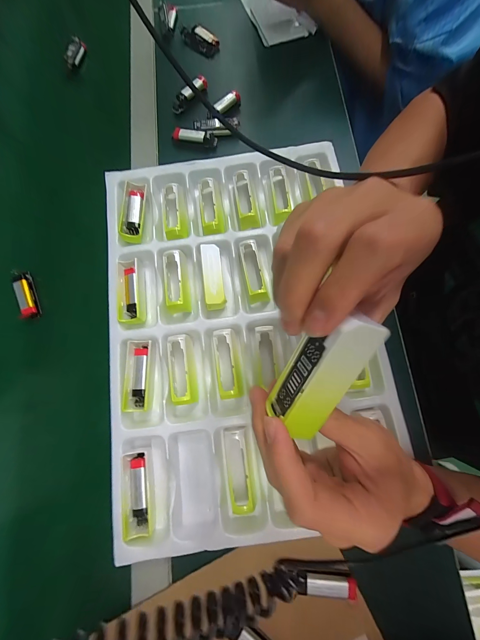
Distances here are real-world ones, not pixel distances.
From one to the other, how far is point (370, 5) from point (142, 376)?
2.047ft

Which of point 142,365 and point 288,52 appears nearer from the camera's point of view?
point 142,365

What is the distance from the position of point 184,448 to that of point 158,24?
2.206 feet

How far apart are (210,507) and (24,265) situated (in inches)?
36.32

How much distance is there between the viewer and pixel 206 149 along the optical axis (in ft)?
1.231

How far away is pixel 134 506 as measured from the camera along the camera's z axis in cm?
25.6

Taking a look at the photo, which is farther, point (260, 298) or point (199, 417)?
point (260, 298)

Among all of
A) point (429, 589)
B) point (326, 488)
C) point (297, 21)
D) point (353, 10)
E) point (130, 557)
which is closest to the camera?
point (326, 488)

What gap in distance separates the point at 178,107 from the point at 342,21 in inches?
10.98

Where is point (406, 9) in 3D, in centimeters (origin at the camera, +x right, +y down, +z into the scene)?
(22.3, -41.3, 33.5)

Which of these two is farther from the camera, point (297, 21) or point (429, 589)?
point (297, 21)

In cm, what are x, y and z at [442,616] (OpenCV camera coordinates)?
(22.3, 32.7, 26.0)

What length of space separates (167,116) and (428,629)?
2.376ft

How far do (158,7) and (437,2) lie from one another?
16.22 inches

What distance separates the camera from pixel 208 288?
11.88 inches

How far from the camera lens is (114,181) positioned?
34.5 cm

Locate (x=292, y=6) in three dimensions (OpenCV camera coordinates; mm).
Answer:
(83, -498, 402)

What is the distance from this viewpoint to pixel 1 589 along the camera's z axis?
56.0 centimetres

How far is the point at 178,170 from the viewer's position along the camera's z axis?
1.131ft

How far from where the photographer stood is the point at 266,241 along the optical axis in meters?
0.332

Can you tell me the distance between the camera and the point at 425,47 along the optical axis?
342mm

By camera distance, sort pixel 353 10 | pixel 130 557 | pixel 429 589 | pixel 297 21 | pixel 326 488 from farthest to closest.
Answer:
pixel 297 21 > pixel 353 10 > pixel 429 589 > pixel 130 557 > pixel 326 488

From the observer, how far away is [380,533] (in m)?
0.117
